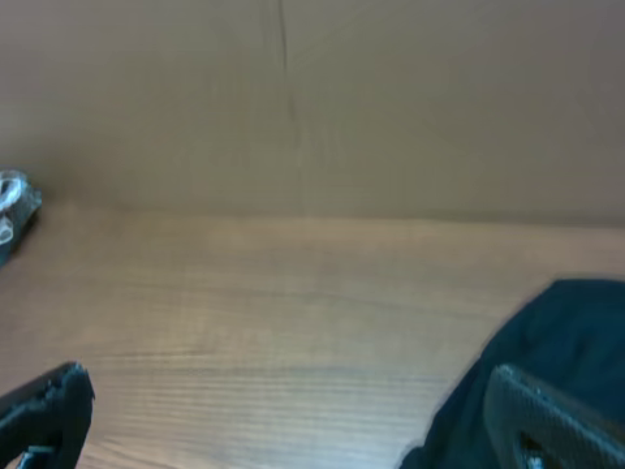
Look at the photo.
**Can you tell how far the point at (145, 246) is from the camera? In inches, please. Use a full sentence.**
Measured from the camera, the point at (145, 246) is 25.0 in away.

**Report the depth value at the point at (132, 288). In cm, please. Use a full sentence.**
In this image, the depth of the point at (132, 288) is roughly 57.3 cm.

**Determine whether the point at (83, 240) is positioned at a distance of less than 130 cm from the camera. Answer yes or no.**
Yes

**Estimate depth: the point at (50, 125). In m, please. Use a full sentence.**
The range from the camera to the point at (50, 125) is 0.606 m.

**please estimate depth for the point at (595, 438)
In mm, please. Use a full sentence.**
The camera sees the point at (595, 438) at a depth of 65 mm.

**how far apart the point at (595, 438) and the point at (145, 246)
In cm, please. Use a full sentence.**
A straight line from the point at (595, 438) to the point at (145, 246) would be 64.3 cm long.

